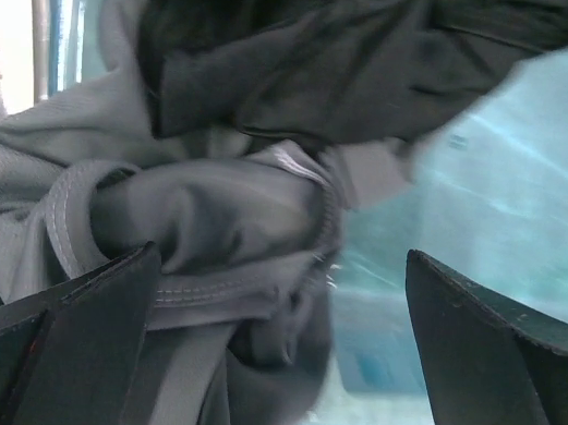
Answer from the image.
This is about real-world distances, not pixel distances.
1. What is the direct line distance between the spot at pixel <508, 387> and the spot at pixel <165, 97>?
Close to 0.112 m.
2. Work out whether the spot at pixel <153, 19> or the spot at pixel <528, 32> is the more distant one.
The spot at pixel <528, 32>, it's more distant.
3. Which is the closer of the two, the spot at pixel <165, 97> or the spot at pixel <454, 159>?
the spot at pixel <165, 97>
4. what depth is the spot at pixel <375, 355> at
Roughly 0.214 m from the viewpoint.
